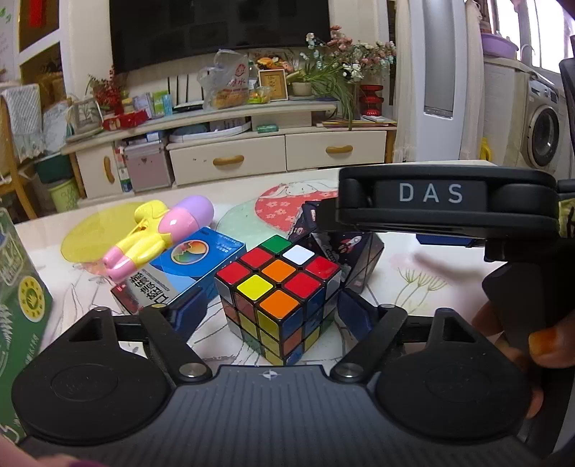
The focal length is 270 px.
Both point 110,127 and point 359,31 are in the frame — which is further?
point 359,31

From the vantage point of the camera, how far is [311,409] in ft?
0.159

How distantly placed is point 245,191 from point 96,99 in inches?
53.15

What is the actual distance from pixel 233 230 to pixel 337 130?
1.158m

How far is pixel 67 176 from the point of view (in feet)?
3.502

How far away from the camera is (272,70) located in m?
1.171

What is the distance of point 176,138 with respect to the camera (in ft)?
3.680

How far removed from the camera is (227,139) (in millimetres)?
1141

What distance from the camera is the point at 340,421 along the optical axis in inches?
1.75

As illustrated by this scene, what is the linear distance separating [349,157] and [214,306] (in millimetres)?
1288

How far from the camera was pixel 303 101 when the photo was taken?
1.195 meters

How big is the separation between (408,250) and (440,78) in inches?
55.90

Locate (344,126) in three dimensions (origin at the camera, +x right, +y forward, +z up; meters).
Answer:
(0.358, 1.264, 0.521)

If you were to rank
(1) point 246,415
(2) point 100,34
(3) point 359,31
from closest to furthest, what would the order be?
(1) point 246,415
(2) point 100,34
(3) point 359,31

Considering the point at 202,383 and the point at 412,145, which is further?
the point at 412,145

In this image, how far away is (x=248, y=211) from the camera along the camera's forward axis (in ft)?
0.906

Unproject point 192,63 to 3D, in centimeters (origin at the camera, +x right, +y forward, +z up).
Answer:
(-43.5, 117.1, 87.6)
